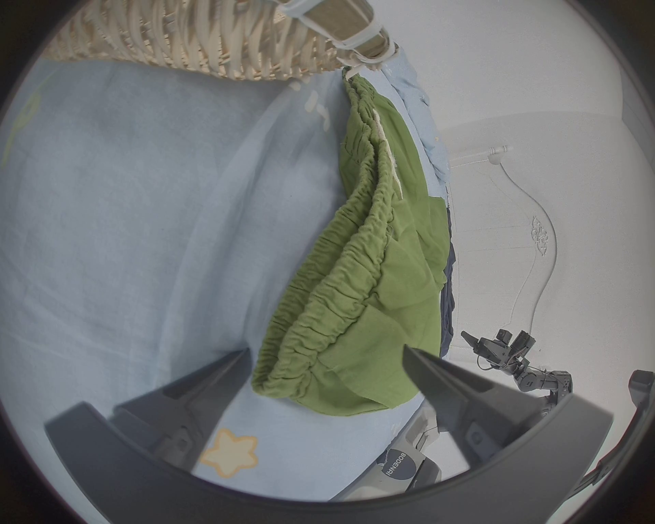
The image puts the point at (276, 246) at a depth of 4 in.
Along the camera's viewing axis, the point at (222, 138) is 3 in out.
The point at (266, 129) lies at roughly 3 in from the camera.
